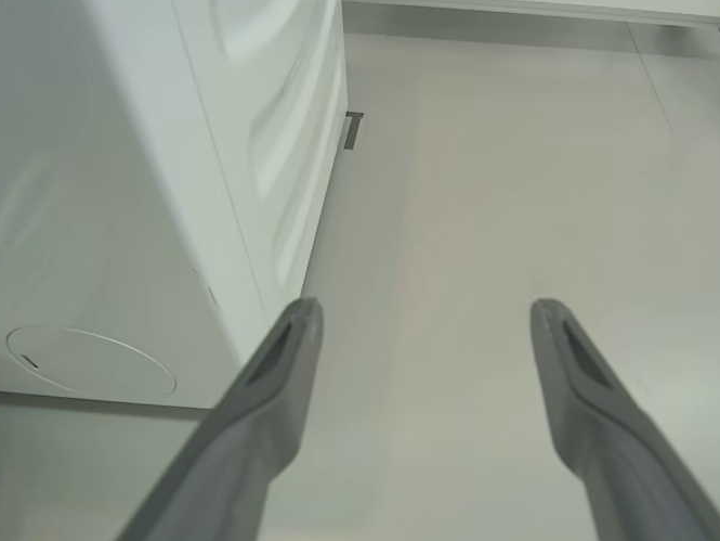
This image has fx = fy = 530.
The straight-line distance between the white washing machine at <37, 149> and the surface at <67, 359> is 181 millimetres.
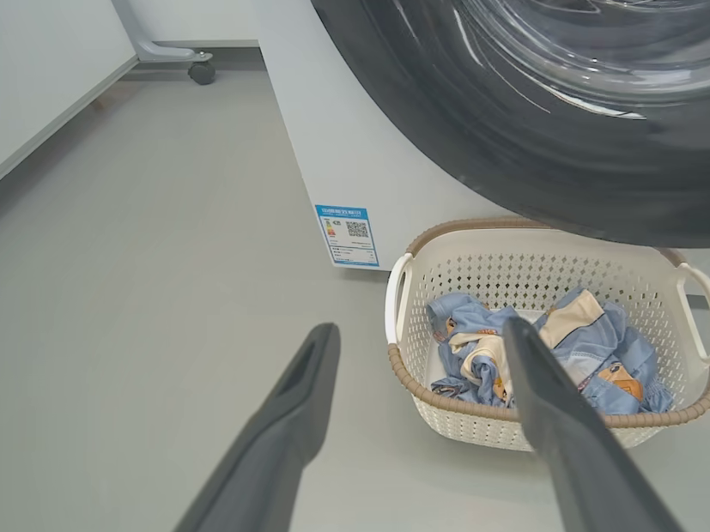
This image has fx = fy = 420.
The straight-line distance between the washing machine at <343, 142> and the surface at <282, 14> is 127 millimetres.
